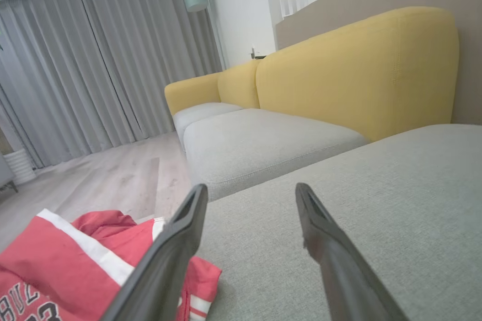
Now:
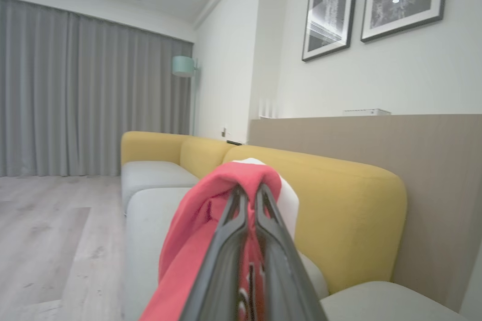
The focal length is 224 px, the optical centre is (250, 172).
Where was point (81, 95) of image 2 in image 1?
[118, 65]
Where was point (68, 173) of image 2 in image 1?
[135, 139]
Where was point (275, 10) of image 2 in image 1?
out of view
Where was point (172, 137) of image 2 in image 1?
[207, 78]
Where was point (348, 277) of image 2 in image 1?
[394, 135]
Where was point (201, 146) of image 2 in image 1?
[234, 73]
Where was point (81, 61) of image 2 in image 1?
[105, 32]
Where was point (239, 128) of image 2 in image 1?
[267, 40]
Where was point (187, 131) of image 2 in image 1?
[220, 68]
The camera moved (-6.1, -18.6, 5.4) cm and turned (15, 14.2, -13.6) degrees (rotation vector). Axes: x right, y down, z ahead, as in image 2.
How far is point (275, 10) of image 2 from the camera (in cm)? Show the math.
In image 1: out of view, so can't triangulate
Estimated depth ~ 186.9 cm
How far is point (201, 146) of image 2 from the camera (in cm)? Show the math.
In image 1: (234, 73)
Lens distortion: small
Corrected for the turn = (234, 73) rotated by (-15, -14.2, 13.6) degrees = (196, 127)
Disparity in y = 127 - 146 = -19 px
Pixels from centre = 127 - 172 = -45 px
Depth = (focal length * move down - pixels from centre * move ahead) / disparity = (224 * (-18.6) - (-45) * 5.4) / (-19) = (-4166.4 - (-243)) / (-19) = -3923.4 / (-19) = 206.5 cm
